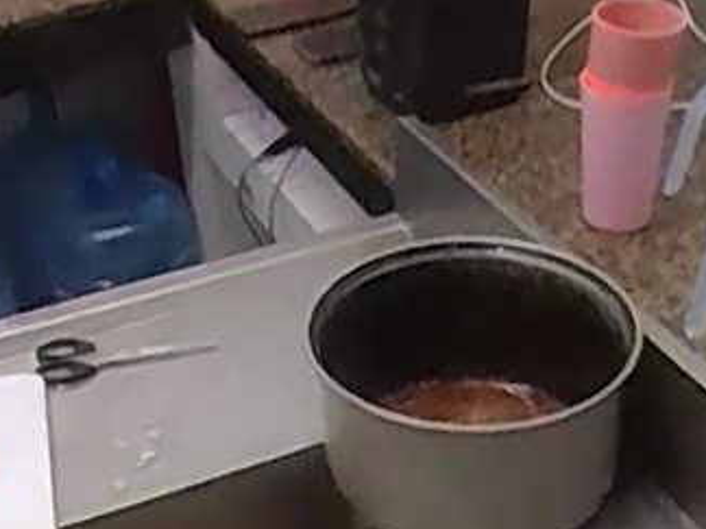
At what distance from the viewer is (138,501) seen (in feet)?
3.17

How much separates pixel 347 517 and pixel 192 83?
1.14m

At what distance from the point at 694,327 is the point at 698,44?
0.75 meters

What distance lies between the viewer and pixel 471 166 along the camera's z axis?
1354 mm

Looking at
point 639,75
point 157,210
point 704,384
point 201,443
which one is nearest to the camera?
point 704,384

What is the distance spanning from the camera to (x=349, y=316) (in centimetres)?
100.0

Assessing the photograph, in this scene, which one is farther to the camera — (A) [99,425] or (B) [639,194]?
(B) [639,194]

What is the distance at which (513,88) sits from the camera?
1.47 metres

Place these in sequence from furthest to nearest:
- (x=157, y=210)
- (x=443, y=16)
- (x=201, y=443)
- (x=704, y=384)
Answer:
(x=157, y=210) > (x=443, y=16) > (x=201, y=443) > (x=704, y=384)

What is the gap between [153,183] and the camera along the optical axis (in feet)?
7.21

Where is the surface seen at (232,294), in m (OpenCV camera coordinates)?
(-0.113, 0.029, 1.169)

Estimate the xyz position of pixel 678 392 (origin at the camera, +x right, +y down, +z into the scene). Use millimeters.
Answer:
(238, 94, 946)

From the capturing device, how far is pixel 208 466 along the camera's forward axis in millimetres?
982

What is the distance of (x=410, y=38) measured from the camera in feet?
4.54

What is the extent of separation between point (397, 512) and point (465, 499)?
0.06m

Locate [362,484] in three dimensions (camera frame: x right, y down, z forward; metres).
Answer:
(0.007, 0.177, 1.018)

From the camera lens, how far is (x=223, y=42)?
1.94 m

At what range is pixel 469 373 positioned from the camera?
1046 millimetres

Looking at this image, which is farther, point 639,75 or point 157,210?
point 157,210

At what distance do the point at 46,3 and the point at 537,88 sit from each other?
776 millimetres

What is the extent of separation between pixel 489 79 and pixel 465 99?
3.5 centimetres

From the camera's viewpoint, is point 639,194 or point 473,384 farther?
point 639,194

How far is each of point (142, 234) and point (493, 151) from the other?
0.98 meters
